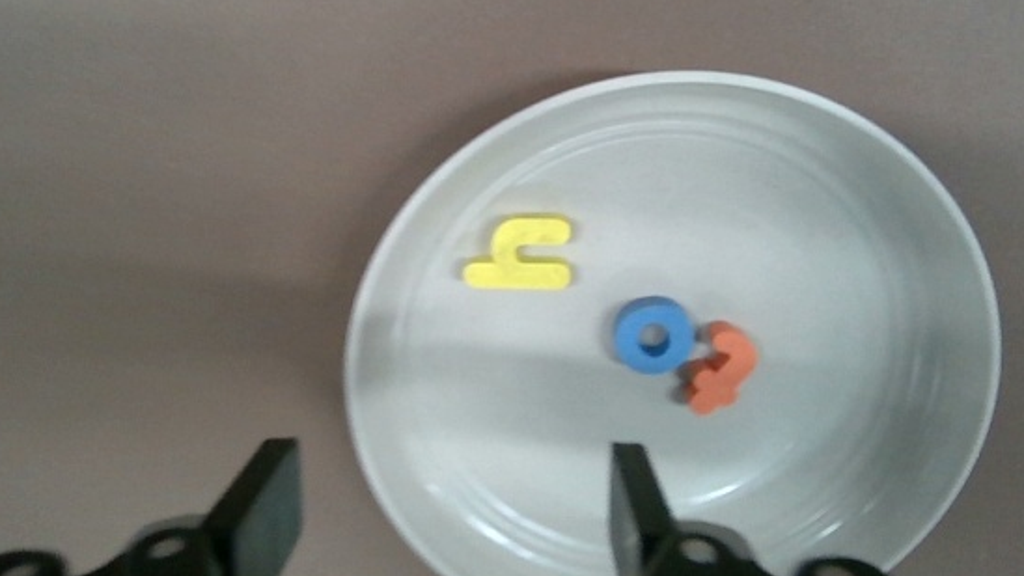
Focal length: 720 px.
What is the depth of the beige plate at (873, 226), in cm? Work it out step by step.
Physical span ≈ 19.7 cm
Opposite edges: (349, 420), (988, 268)
Apparent span = sqrt((988 - 349)^2 + (420 - 268)^2) = 657 px
Depth = focal length * physical span / apparent span = 720 * 19.7 / 657 = 21.6 cm
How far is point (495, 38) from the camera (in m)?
0.219
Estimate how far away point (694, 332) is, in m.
0.237
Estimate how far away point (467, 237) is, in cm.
22.5
